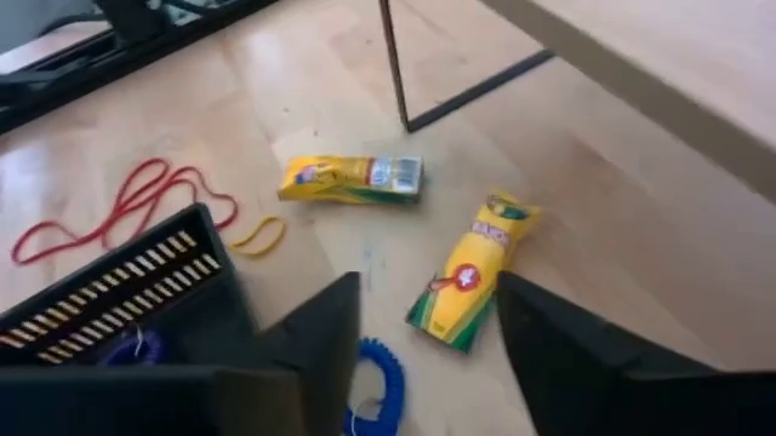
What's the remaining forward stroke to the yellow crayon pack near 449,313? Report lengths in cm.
Approx. 7.7 cm.

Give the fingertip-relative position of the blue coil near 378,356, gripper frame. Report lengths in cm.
Left by 1.7 cm, down by 8.8 cm and forward by 7.6 cm.

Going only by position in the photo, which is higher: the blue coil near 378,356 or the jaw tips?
The jaw tips.

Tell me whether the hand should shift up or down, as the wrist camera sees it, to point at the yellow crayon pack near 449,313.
Down.

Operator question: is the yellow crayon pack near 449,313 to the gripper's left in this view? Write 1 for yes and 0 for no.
0

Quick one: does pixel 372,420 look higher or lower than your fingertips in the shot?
Lower.

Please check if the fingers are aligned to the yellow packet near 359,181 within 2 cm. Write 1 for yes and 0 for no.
0

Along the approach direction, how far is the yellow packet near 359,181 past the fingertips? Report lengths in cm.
Approx. 15.1 cm.

